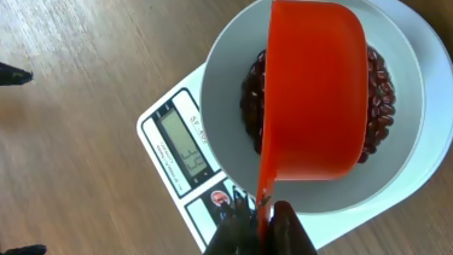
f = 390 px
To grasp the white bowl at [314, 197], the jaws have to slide right.
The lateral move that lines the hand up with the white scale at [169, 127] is 77mm left.
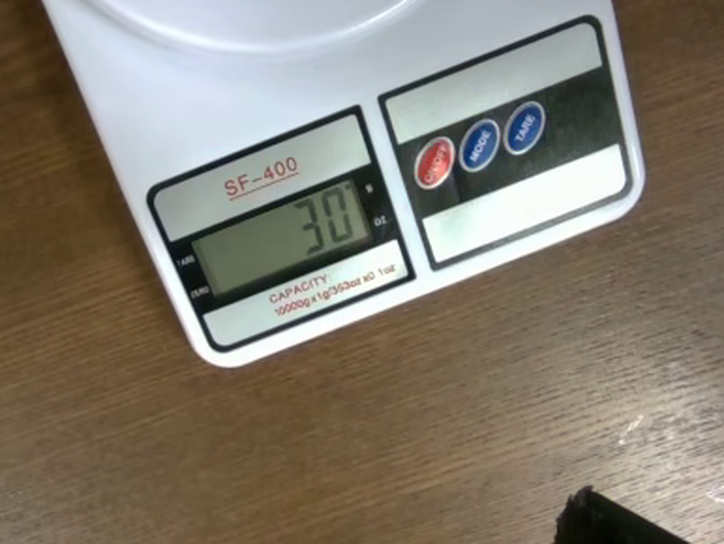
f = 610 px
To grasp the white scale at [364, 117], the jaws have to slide right.
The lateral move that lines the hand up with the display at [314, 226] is 10mm right.
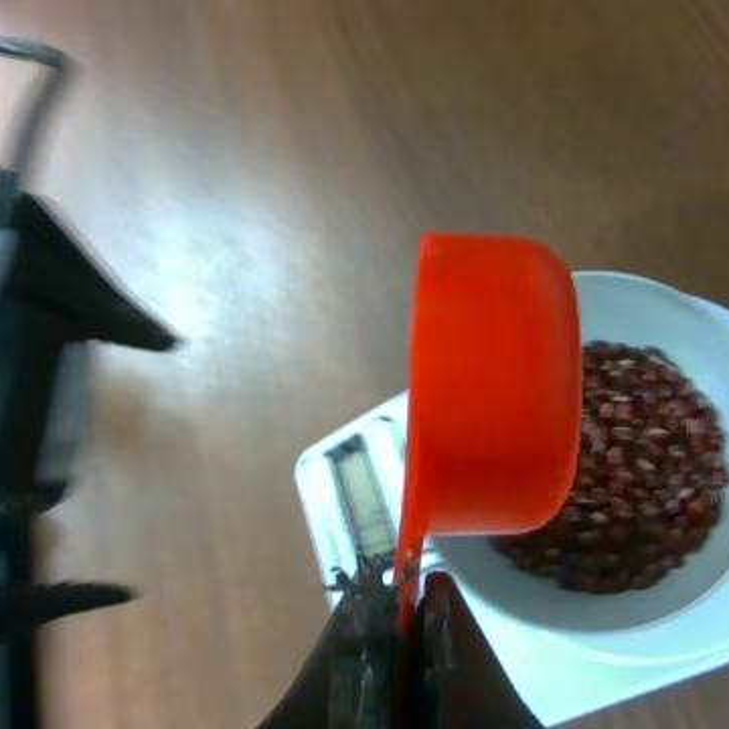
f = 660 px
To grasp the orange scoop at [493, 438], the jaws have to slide right.
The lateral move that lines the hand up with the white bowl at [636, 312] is 80mm right.
